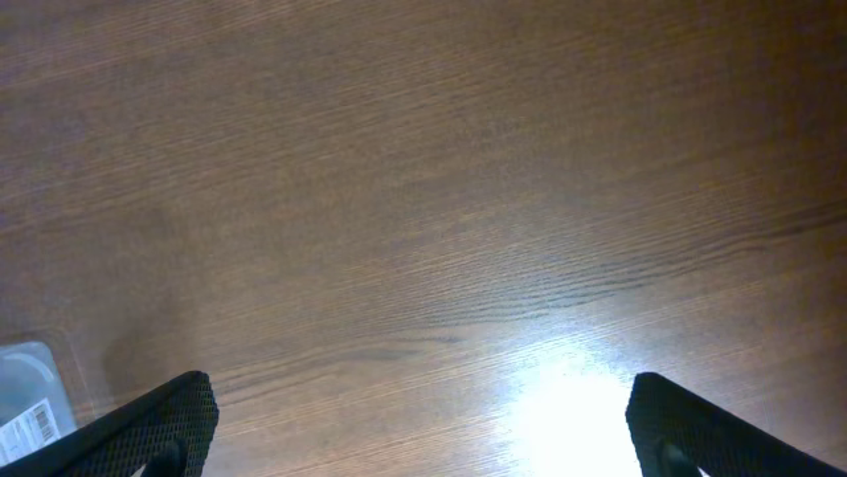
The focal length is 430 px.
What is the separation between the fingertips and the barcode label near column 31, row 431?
13.9 inches
